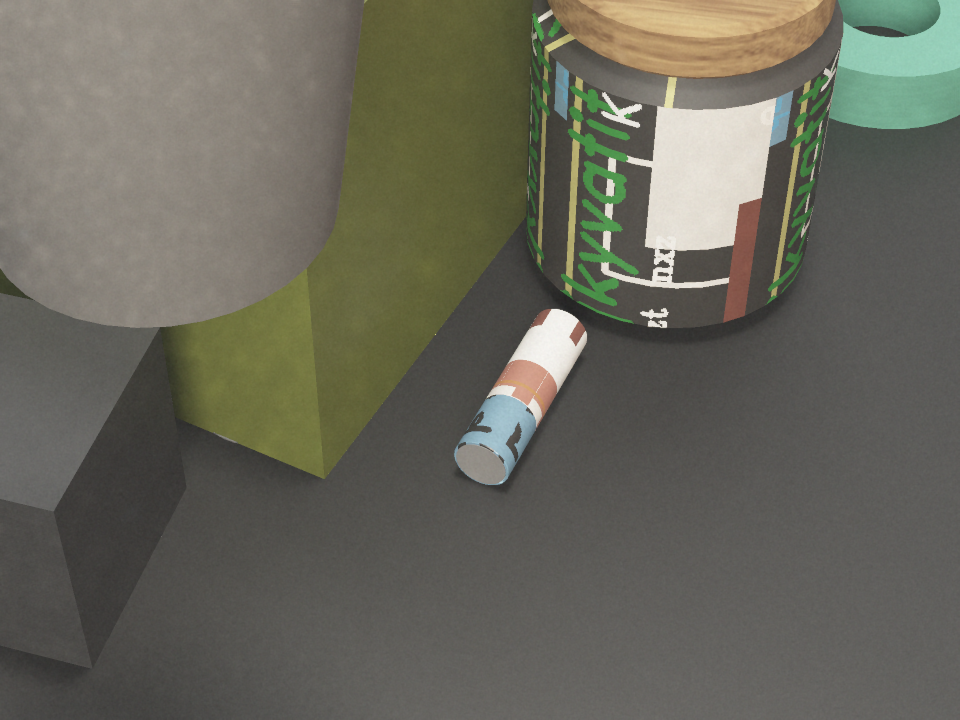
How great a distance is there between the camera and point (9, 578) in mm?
400

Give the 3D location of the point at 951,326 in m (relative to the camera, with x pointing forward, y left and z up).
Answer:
(0.493, -0.123, 0.009)

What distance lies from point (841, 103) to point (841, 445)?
0.418ft

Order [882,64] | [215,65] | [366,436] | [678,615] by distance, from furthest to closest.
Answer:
[882,64] → [366,436] → [678,615] → [215,65]

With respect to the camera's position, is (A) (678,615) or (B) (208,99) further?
(A) (678,615)

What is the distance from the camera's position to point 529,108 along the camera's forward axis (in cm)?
48.0

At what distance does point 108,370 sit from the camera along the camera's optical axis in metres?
0.405

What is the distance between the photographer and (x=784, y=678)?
1.365ft

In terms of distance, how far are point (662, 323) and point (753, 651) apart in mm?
97

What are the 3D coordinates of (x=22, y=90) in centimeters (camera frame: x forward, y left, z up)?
(23.3, 5.6, 3.3)

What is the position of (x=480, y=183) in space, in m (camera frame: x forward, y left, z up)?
(0.482, 0.000, 0.045)

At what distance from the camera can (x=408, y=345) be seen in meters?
0.475

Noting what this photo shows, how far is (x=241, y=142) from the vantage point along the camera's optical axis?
24.6 centimetres

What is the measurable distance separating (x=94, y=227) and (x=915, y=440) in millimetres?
268

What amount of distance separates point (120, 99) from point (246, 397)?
0.220 meters

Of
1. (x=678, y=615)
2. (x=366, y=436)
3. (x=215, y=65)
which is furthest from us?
(x=366, y=436)

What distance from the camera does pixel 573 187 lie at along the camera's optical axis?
465 mm

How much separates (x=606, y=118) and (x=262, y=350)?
9.7 cm

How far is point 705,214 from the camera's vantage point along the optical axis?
0.456 metres

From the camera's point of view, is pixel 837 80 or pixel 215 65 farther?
pixel 837 80

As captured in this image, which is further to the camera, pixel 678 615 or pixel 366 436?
pixel 366 436

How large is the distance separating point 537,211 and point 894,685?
15.2 cm

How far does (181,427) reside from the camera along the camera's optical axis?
1.533ft
